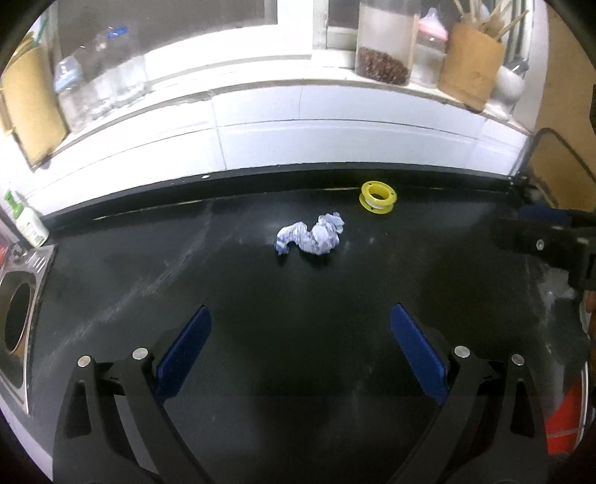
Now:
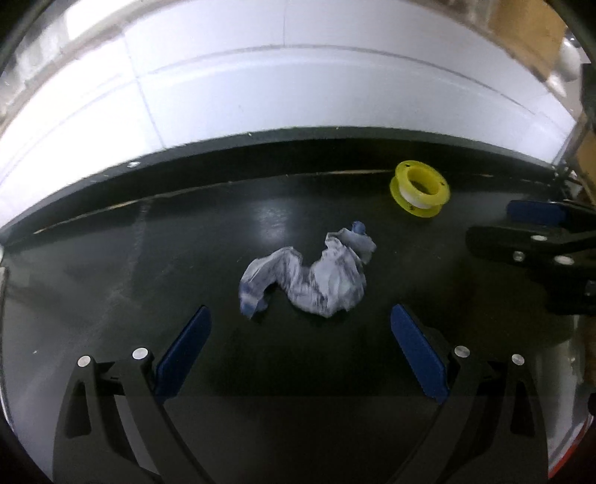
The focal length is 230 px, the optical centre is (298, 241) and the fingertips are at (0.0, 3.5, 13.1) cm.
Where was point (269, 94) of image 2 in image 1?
[290, 144]
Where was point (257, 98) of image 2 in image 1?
[284, 146]
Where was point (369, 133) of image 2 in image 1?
[347, 166]
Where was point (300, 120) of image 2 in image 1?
[307, 158]
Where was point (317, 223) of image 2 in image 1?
[315, 215]
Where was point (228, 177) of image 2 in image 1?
[264, 190]
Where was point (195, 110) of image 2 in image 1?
[249, 150]
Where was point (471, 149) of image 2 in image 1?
[421, 170]
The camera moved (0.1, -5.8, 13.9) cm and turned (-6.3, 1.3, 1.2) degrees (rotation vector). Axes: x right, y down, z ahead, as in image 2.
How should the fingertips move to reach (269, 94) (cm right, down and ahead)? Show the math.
In image 1: (290, 144)
Lens distortion: too large to triangulate
Depth by eye ~ 14.7 cm
Right of the camera ~ -2.2 cm
Down from the camera ~ -11.2 cm
From the fingertips = (right, down, depth) - fingertips = (-2.2, -11.2, 14.7) - (0.0, 3.5, 13.1) = (-2.2, -14.7, 1.6) cm
Between the fingers? no
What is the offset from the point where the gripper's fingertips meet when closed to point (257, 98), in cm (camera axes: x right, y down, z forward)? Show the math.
In image 1: (284, 146)
Lens distortion: too large to triangulate
Depth by eye ~ 14.9 cm
Right of the camera ~ -3.1 cm
Down from the camera ~ -10.9 cm
From the fingertips = (right, down, depth) - fingertips = (-3.1, -10.9, 14.9) - (0.0, 3.5, 13.1) = (-3.1, -14.4, 1.8) cm
Between the fingers? no
